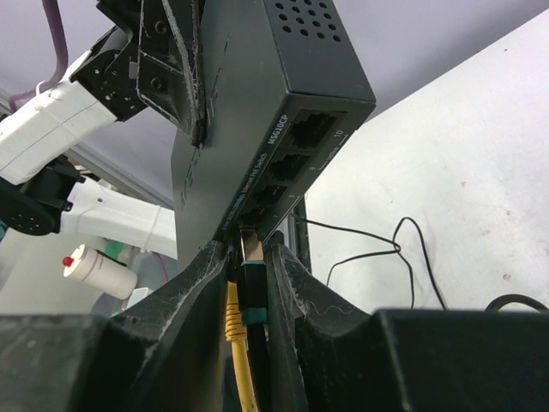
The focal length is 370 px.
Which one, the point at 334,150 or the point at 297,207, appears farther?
the point at 297,207

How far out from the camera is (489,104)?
52.9 cm

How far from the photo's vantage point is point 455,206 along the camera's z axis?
0.480 meters

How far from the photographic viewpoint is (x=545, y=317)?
0.035 meters

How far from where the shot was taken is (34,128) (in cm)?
35.3

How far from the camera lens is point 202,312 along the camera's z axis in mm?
87

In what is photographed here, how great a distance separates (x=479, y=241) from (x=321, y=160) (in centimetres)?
40.0

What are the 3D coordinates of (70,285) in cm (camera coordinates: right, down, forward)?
(-128.4, 50.1, 226.9)

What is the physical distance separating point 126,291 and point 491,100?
0.854m

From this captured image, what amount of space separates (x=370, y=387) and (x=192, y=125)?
0.452 feet

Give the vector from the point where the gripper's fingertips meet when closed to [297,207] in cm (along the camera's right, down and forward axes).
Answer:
(5.2, -1.6, 54.2)

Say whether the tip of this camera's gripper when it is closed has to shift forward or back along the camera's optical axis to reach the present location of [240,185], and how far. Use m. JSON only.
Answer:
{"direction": "back", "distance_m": 0.036}

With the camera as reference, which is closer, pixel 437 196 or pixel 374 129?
pixel 437 196

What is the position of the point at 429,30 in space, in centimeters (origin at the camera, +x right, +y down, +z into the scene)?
(24.7, -28.1, 60.4)

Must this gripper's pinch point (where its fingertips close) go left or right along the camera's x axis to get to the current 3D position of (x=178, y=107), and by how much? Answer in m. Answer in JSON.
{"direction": "left", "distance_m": 0.039}

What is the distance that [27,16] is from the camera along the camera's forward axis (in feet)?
1.810

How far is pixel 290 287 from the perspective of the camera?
9.8 cm

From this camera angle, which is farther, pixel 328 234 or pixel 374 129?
pixel 374 129

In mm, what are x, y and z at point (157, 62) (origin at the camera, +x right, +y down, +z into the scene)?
(-63, -77, 196)

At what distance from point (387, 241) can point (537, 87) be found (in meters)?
0.274

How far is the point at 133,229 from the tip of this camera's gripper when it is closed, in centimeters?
37.3

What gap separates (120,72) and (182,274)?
0.812 ft

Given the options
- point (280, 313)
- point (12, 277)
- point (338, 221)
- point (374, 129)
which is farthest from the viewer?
point (12, 277)

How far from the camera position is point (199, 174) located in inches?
6.41

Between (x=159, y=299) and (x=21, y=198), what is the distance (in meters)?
0.421

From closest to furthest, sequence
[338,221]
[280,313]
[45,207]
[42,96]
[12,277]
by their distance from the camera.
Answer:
[280,313]
[42,96]
[45,207]
[338,221]
[12,277]

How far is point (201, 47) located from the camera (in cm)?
16.5
